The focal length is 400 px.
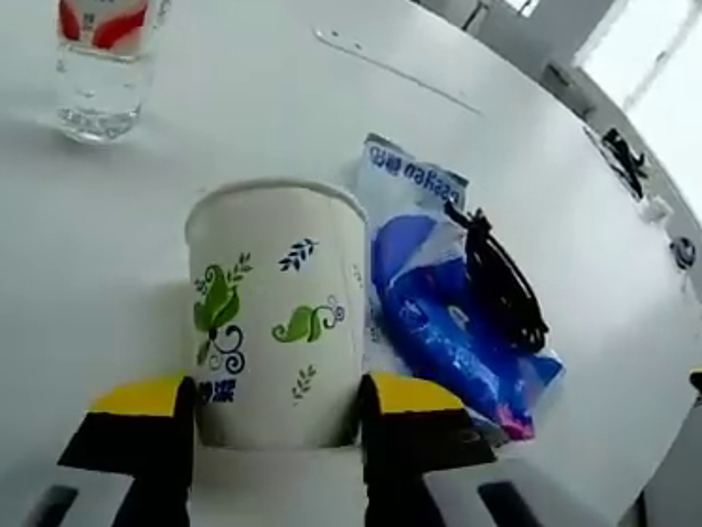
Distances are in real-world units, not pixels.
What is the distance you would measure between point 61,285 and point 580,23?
3.391 metres

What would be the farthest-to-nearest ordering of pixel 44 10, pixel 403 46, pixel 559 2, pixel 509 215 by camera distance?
pixel 559 2 → pixel 403 46 → pixel 509 215 → pixel 44 10

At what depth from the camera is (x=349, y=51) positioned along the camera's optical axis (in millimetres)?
436

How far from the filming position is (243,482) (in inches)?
5.71

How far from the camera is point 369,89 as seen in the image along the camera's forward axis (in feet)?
1.311

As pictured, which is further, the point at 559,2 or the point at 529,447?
the point at 559,2

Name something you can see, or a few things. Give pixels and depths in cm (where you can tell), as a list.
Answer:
- black cable coil (501, 273)
- blue packet (439, 302): 23.4 cm
- paper cup (275, 313): 10.5 cm

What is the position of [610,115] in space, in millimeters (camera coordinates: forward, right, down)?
(2170, 1826, -888)

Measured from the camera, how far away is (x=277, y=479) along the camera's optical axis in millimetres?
153

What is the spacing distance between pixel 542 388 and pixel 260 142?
251 mm

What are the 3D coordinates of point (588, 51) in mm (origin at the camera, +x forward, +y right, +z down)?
(2307, 1874, -1448)

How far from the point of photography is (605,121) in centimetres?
221.1

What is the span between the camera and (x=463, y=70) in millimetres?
690

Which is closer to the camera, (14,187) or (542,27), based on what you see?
(14,187)

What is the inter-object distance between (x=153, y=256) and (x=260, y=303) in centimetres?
9.8

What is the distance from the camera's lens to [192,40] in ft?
0.947

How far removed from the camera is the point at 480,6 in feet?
8.733

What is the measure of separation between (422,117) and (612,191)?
0.817 metres
